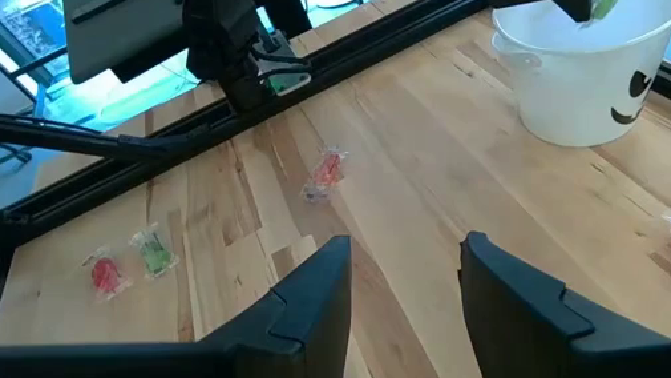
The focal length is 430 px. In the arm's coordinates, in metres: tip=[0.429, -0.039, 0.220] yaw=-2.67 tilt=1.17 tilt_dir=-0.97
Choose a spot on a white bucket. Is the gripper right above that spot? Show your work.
White bucket: pixel (583, 69)
Spot straight below the gripper: below the image
Error right in the image ≈ 0.122 m
Error up in the image ≈ 0.225 m
Image right, in the arm's axes = (cos(yaw), sin(yaw)) = (cos(-2.67), sin(-2.67)) = (-0.891, -0.454)
Image up, in the arm's axes = (-sin(yaw), cos(yaw)) = (0.454, -0.891)
Move = error right * image right + error up * image up = 0.122 * (-0.891, -0.454) + 0.225 * (0.454, -0.891) = (-0.007, -0.256) m
Target = tip + move = (0.429, -0.039) + (-0.007, -0.256) = (0.422, -0.295) m
Distance to move = sqrt((-0.007)^2 + (-0.256)^2) = 0.256 m
Lined up (within 0.02 m)? 0.256 >= 0.02, so no
